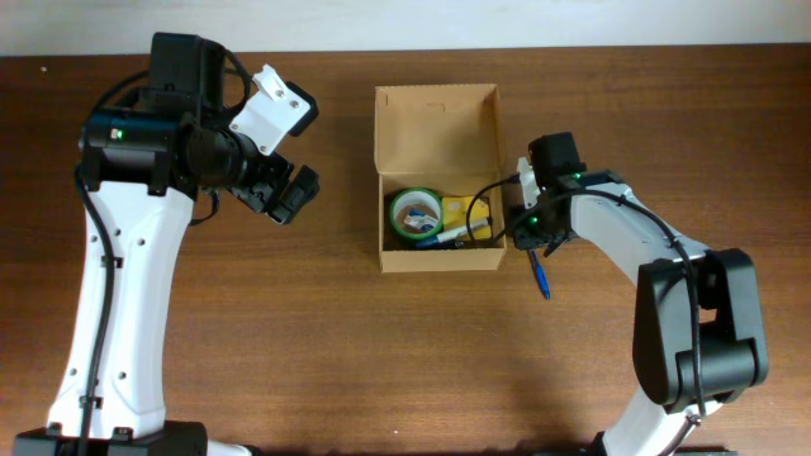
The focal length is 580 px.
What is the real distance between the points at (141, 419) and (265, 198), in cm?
25.9
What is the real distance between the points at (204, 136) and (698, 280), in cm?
43.9
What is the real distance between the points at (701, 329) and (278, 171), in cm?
42.3
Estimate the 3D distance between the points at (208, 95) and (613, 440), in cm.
56.9
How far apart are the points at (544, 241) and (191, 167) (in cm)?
55.0
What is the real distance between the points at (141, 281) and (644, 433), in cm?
49.7
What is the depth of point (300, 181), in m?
0.61
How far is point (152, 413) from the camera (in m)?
0.41
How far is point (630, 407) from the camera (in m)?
0.61
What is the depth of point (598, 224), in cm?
62.0
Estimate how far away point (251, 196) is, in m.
0.60
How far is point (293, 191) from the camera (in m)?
0.61
